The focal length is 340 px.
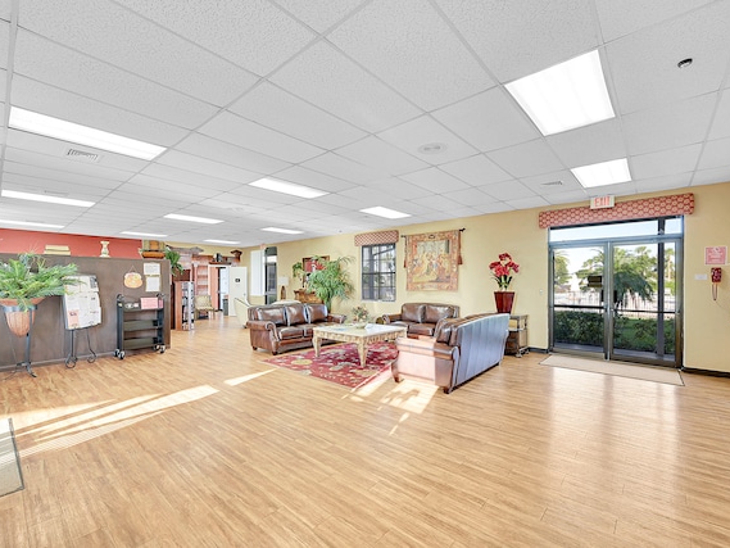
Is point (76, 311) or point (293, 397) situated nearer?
point (293, 397)

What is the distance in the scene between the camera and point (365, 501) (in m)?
2.16

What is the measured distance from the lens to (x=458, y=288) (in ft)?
25.5

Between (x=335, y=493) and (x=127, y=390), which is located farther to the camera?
(x=127, y=390)

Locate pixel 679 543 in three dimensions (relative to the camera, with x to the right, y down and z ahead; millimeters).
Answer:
(1662, 1429, 1866)

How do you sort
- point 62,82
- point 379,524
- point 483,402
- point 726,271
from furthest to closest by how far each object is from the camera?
point 726,271, point 483,402, point 62,82, point 379,524

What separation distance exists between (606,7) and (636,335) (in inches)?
233

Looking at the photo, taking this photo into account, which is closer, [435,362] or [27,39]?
[27,39]

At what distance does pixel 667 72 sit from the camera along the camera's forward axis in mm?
2429

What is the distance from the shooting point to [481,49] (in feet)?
7.16

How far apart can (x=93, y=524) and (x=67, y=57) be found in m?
2.86

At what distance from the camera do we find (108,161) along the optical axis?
4019mm

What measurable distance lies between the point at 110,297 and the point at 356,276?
5765mm

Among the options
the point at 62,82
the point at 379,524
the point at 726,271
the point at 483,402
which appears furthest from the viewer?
the point at 726,271

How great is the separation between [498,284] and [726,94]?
15.3 feet

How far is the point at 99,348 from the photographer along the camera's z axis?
19.8 ft

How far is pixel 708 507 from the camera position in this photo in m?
2.17

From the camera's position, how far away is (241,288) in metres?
13.6

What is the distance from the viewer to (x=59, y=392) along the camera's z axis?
415 centimetres

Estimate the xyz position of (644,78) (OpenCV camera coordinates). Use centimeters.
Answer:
(199, -139, 251)

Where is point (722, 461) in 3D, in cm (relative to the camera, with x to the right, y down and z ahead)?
(275, 144, 272)

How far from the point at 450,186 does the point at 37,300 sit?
20.3 feet

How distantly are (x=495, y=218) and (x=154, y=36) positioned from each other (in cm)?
662
